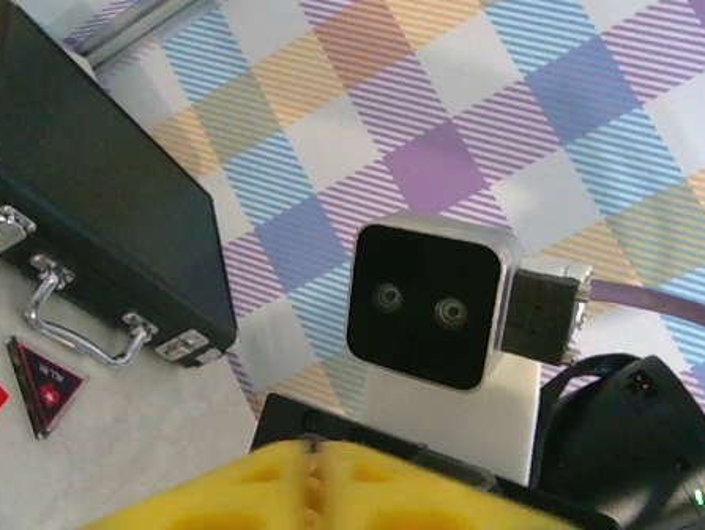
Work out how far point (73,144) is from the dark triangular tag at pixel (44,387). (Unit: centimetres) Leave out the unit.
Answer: 17.8
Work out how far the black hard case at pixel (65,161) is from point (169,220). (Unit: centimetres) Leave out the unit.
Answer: 13.2
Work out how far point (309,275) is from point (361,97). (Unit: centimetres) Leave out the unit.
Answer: 21.7
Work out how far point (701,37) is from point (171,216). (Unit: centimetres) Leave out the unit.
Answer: 56.9
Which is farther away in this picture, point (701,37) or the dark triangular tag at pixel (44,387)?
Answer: point (701,37)
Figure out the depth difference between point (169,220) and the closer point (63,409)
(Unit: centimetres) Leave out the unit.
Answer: 15.0
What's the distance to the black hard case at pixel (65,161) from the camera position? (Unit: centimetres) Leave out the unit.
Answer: 42.3
